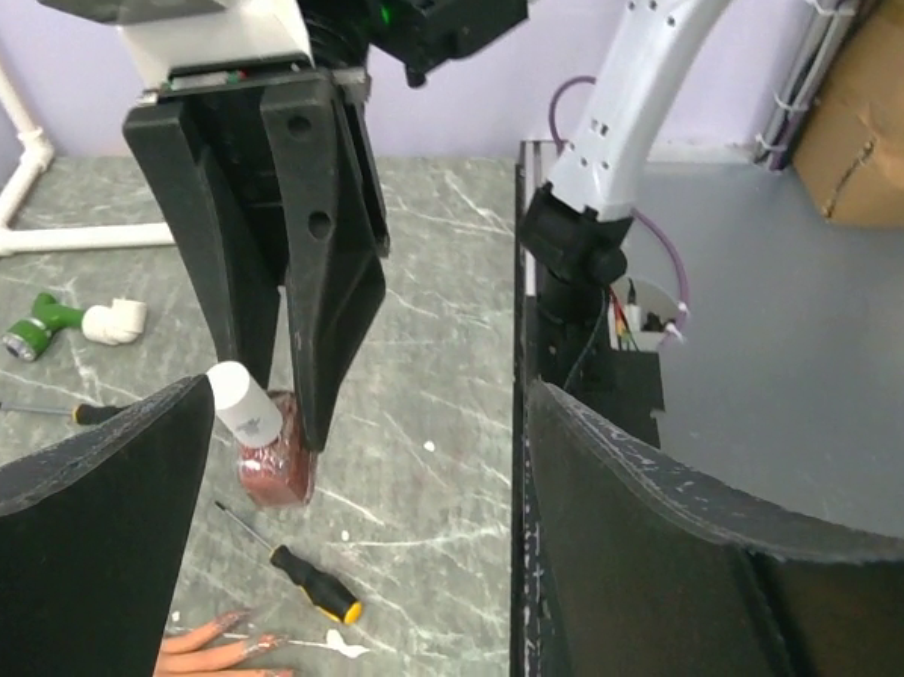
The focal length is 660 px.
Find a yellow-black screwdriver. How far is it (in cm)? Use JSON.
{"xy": [324, 587], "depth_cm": 48.4}
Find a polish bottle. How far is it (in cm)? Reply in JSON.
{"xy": [257, 413], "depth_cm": 20.1}
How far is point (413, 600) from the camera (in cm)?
49.5
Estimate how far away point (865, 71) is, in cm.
65.1
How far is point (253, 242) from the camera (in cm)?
25.8
